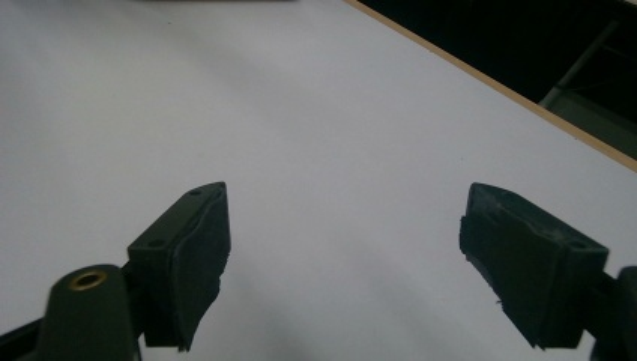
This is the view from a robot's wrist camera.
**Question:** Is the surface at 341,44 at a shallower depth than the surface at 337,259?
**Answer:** no

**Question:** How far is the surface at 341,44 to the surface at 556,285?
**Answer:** 14 in

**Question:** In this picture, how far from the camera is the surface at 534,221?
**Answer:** 3 in

